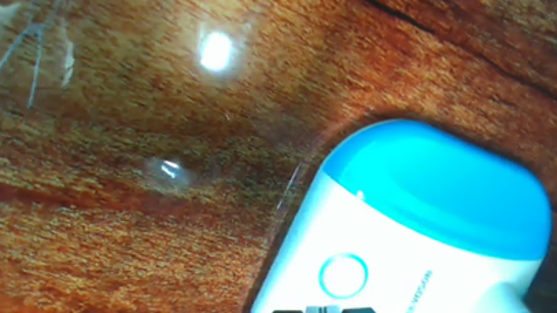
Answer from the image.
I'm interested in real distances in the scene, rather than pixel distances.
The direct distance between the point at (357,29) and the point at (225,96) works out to 2.9 inches.
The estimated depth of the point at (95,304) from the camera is 12.7 inches.
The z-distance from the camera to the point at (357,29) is 12.0 inches.
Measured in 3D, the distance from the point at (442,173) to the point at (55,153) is 7.4 inches.
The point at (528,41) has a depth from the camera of 13.1 inches.
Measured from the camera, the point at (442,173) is 12.6 inches away.
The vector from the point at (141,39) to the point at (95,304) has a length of 5.3 inches.
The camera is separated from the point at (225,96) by 11.8 inches.
